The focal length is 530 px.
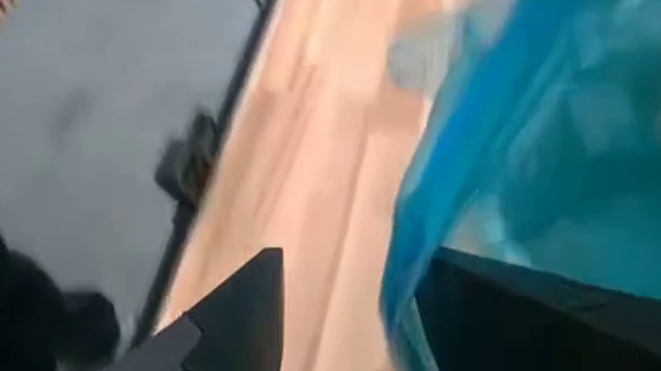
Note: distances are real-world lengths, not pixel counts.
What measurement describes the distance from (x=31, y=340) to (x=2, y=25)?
1.53 m

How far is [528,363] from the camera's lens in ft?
0.22

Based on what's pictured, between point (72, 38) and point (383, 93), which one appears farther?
point (72, 38)

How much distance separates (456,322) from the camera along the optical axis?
0.09 metres

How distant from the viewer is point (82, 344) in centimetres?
110.4

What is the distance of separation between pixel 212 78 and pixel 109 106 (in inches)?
13.76

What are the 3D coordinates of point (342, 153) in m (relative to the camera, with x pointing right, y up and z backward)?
(0.010, 0.029, -0.480)

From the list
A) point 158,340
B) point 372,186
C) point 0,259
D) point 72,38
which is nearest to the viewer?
point 158,340

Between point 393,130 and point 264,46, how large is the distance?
0.18 m

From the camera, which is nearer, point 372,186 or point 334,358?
point 334,358

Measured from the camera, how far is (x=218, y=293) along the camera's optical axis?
8.2 cm

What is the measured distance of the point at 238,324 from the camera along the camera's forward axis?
71 mm

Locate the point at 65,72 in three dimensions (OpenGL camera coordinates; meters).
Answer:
(-0.921, 0.393, -1.765)

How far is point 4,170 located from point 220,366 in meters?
1.85

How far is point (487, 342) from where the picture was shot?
3.05 inches

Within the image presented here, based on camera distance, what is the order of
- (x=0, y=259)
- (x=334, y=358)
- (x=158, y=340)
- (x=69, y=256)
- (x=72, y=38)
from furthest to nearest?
(x=72, y=38)
(x=69, y=256)
(x=0, y=259)
(x=334, y=358)
(x=158, y=340)

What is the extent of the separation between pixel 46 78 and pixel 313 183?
5.455 ft

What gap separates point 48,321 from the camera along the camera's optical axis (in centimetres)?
100.8

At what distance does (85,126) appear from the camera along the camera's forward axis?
1620 millimetres

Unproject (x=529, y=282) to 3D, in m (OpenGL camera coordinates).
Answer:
(0.029, -0.014, -0.079)

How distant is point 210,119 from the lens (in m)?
0.52

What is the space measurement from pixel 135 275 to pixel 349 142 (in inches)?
40.41

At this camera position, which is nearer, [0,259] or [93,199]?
[0,259]
